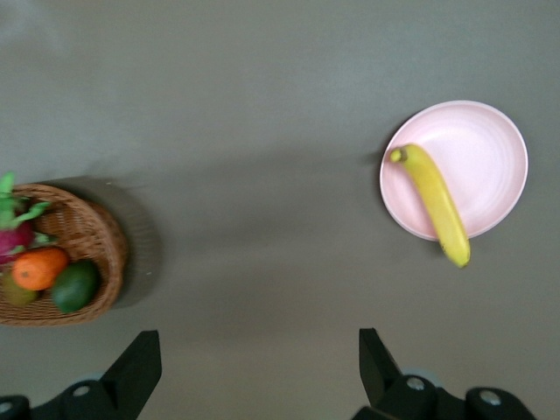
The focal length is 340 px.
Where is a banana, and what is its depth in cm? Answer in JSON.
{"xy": [435, 203], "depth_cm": 46.4}
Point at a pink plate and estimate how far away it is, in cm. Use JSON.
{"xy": [486, 153], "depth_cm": 47.7}
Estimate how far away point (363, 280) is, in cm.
55.6
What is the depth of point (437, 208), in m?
0.465
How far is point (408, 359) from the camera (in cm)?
58.2
